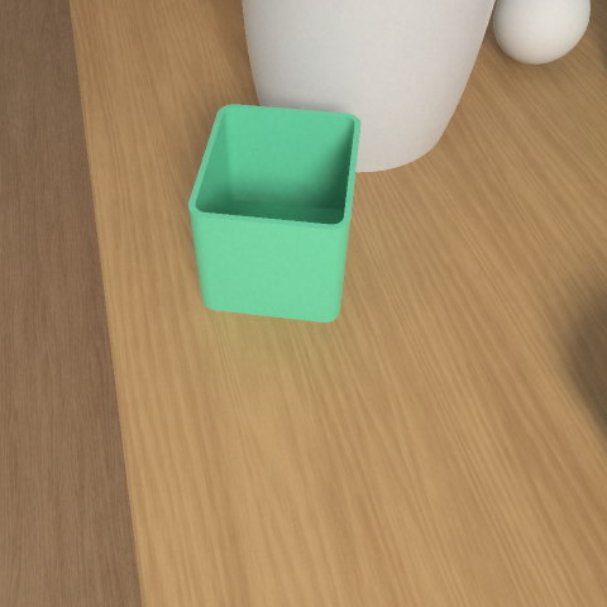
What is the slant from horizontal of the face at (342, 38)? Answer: 89°.
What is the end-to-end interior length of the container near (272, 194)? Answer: 8.3 cm.
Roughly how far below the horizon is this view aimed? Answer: 52°.
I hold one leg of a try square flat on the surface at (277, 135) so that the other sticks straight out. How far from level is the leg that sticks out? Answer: 0°.
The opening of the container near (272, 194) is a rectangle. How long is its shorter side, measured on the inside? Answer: 7.3 cm.
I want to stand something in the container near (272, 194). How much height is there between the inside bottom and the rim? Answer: 7.0 cm.
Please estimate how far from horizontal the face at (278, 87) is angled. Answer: 84°.
